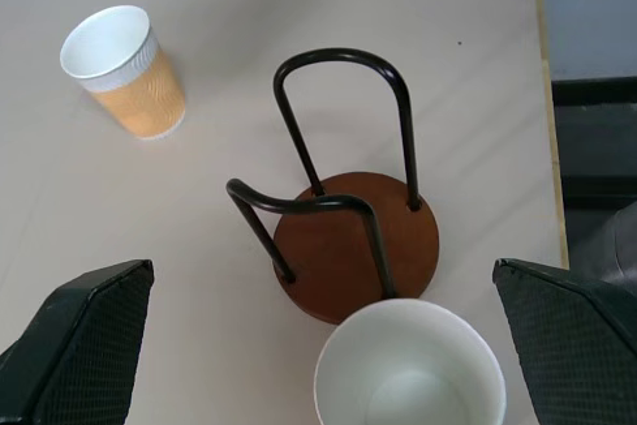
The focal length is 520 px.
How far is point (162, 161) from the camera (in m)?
0.413
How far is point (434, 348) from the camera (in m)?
0.244
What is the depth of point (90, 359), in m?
0.072
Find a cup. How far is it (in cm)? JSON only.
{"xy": [113, 54], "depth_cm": 38.9}
